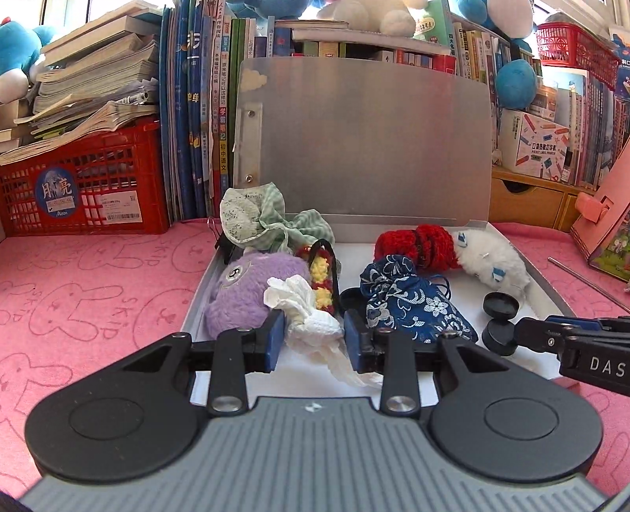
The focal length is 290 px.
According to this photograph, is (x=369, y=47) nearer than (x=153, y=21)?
No

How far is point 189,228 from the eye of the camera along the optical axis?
13.25 inches

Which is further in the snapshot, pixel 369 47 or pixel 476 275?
pixel 369 47

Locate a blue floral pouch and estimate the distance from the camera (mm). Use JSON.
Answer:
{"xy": [405, 303], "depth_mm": 185}

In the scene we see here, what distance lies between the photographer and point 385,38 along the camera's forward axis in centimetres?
28.7

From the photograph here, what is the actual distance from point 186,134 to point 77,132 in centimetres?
13.5

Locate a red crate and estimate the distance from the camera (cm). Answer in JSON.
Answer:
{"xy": [82, 185], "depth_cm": 29.4}

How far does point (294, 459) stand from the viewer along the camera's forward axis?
0.144ft

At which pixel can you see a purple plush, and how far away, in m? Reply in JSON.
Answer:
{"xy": [244, 291], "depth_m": 0.184}

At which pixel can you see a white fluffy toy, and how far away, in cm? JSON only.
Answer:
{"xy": [492, 263], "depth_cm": 22.8}

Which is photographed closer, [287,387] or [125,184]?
[287,387]

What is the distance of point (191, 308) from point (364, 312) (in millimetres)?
121

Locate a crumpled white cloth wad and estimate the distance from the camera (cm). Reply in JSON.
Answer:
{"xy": [303, 310], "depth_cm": 14.7}

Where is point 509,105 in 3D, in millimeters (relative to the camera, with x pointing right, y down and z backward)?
(290, -211, -329)

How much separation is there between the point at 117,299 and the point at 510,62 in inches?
22.17

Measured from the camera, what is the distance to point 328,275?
0.224 metres

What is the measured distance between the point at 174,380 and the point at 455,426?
0.070 m

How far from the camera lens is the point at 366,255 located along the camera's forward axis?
0.968 feet

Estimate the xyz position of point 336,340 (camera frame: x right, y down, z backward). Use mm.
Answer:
(11, 46, -142)

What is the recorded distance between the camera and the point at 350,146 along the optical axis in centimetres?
31.4

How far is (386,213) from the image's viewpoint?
331 mm

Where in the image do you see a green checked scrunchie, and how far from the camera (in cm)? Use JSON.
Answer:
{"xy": [267, 220], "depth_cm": 25.0}

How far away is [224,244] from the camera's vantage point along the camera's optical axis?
245 millimetres
